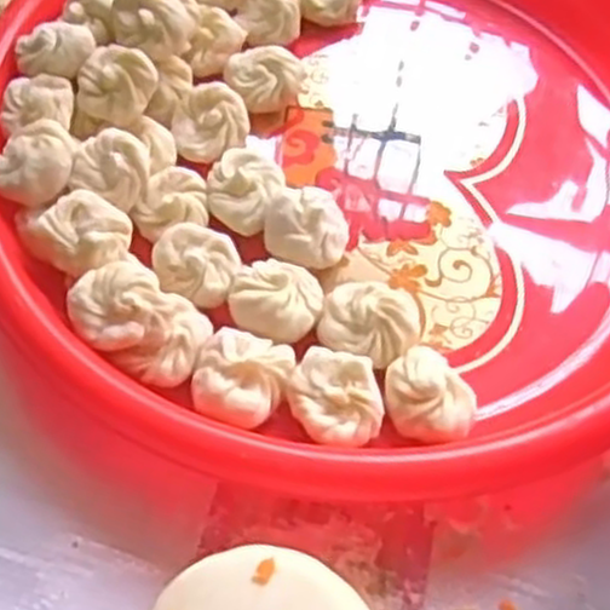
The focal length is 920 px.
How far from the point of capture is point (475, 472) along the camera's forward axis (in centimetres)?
28.6

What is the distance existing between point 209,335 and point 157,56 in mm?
123

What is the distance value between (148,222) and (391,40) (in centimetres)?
14.7

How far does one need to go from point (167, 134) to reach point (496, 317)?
5.79 inches

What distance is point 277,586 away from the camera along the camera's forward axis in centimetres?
26.2

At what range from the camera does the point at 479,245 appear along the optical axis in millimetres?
365

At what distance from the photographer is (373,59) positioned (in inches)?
16.07

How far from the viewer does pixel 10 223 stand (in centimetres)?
33.3

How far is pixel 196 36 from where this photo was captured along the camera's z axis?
388mm

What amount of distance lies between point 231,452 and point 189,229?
92 mm

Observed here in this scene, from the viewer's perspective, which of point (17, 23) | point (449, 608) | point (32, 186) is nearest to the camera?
point (449, 608)

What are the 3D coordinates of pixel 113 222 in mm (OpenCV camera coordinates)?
(-68, -30, 325)

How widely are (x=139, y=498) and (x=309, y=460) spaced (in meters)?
0.066

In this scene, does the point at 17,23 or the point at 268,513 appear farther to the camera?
the point at 17,23

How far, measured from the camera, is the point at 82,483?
0.309m

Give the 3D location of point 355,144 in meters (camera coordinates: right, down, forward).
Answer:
(0.021, -0.067, 0.388)

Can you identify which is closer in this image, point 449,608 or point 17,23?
point 449,608

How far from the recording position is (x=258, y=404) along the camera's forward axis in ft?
1.009

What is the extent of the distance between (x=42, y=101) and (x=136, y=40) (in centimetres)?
4.6

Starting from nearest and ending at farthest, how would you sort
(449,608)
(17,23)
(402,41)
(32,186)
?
(449,608)
(32,186)
(17,23)
(402,41)

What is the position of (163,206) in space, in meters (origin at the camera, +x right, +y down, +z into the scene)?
(-0.053, -0.037, 0.345)

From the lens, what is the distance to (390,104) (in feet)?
1.305
